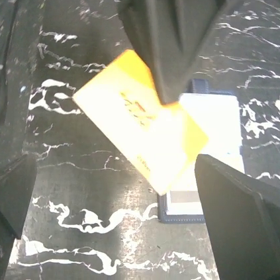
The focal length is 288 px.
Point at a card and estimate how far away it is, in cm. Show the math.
Position in the image: (137, 120)
Opposite edges: (100, 72), (187, 169)
Size in the image = √((187 - 100)² + (169 - 72)²) = 130 px
True size ≈ 8.6 cm
Depth = focal length × true size / size in the image = 288 × 8.6 / 130 = 19.1 cm
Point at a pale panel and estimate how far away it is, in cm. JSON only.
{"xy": [216, 131], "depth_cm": 33.3}
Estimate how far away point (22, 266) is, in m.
0.277
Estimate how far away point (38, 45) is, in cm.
34.9
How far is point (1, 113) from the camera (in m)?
0.321
